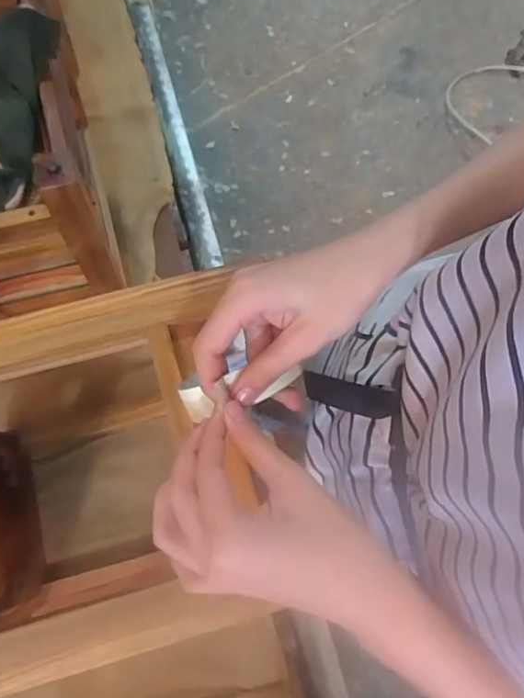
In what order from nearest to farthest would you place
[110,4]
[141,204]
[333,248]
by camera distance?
[333,248], [141,204], [110,4]

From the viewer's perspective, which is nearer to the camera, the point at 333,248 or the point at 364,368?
the point at 333,248

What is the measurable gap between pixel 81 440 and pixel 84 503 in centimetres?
11.3

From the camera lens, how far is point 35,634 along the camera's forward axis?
0.401 metres

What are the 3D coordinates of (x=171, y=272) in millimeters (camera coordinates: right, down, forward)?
(-197, -165, 1105)

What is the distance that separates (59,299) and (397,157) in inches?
47.02

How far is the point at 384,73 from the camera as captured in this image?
166.6cm

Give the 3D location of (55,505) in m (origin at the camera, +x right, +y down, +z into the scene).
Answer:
(-0.372, 0.279, 0.912)

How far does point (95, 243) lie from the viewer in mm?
702

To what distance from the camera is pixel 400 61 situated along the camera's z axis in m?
1.668

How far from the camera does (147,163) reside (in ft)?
3.748

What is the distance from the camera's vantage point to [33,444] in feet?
2.929

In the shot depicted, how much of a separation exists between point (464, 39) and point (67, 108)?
173.9 centimetres

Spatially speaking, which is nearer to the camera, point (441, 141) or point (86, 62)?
point (86, 62)

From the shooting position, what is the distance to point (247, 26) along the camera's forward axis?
185.7 cm

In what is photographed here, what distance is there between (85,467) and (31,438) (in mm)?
107

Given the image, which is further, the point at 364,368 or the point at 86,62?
the point at 86,62

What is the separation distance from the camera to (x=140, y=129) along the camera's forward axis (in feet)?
3.807

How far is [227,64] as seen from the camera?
1799mm

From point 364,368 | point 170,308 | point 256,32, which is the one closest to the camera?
point 364,368

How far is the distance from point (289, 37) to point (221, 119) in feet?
1.956

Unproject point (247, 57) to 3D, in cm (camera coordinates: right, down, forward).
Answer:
(-5.7, -103.0, 183.4)

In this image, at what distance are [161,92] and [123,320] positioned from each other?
972 millimetres
